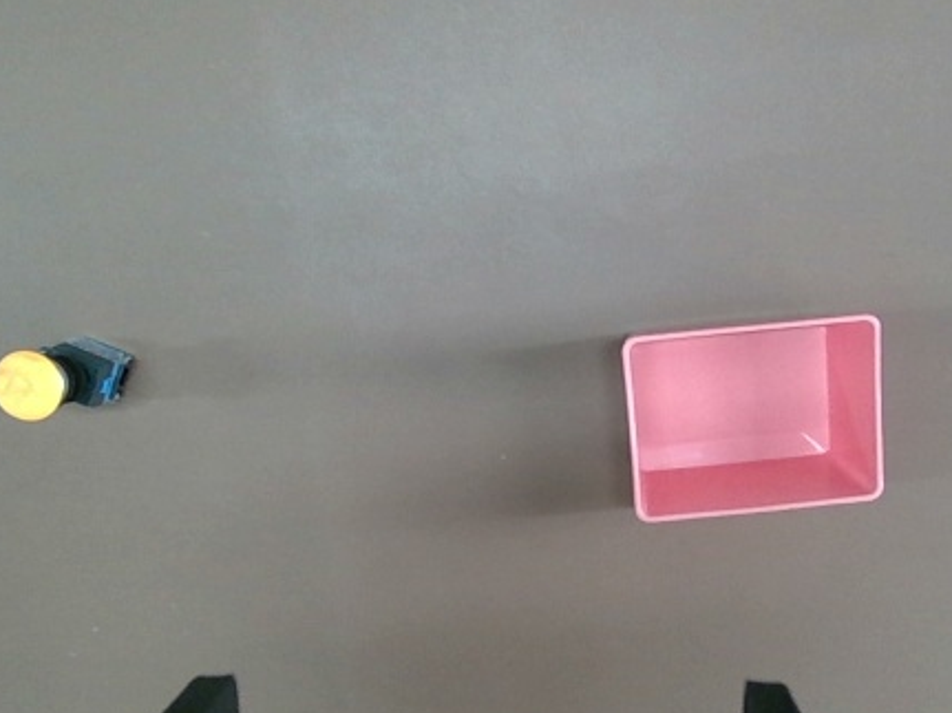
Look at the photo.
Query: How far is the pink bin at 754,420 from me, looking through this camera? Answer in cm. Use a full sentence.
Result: The distance from the camera to the pink bin at 754,420 is 55.6 centimetres.
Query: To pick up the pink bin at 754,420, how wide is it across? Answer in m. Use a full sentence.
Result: Measured across, the pink bin at 754,420 comes to 0.153 metres.
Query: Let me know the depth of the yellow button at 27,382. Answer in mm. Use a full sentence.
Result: Relative to the camera, the yellow button at 27,382 sits at a depth of 464 millimetres.
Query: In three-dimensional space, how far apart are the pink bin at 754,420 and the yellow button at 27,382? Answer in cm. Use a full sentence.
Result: The 3D distance between the pink bin at 754,420 and the yellow button at 27,382 comes to 42.9 centimetres.
